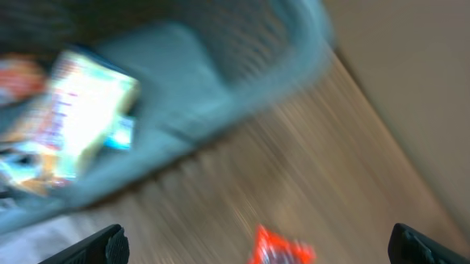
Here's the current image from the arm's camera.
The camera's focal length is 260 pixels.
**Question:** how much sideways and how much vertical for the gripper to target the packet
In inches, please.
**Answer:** right by 1.2, then down by 12.3

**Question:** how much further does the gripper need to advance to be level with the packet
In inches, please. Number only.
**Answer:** 10.0

